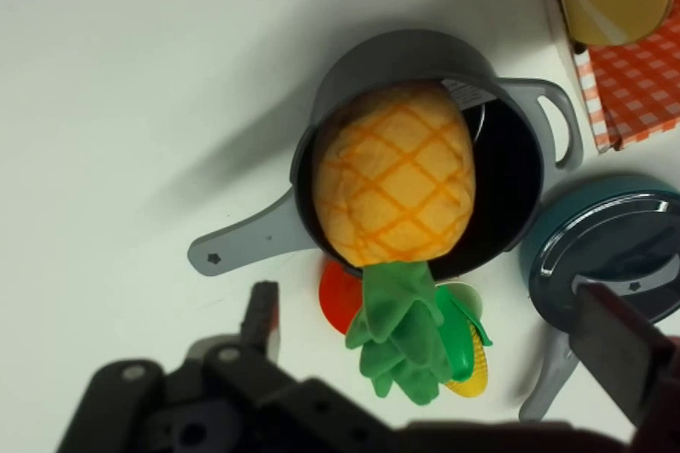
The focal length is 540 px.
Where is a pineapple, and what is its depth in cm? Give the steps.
Pixel: (393, 187)
Opposite edges: (314, 181), (473, 166)
Size in pixels = sqrt((473 - 314)**2 + (181 - 166)**2) = 160 px
Actual size ~ 7.2 cm
Depth = focal length * actual size / size in pixels = 540 * 7.2 / 160 = 24.3 cm
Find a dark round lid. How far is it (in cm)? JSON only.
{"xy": [633, 243], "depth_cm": 33.2}
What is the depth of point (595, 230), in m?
0.327
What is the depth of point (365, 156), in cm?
23.6
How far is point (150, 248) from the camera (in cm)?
37.0
